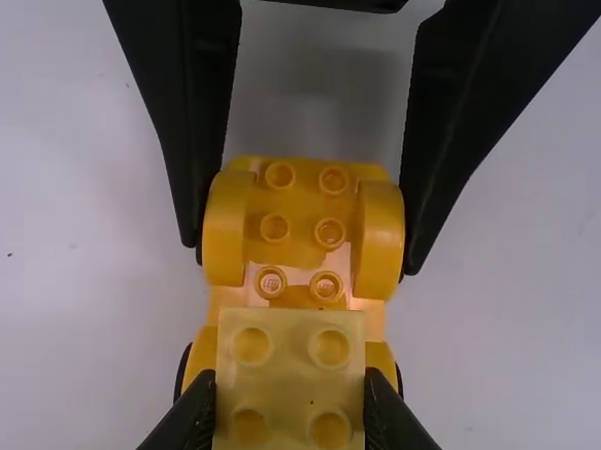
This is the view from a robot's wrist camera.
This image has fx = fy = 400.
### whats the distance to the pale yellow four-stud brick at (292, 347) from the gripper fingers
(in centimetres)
approx. 1.5 cm

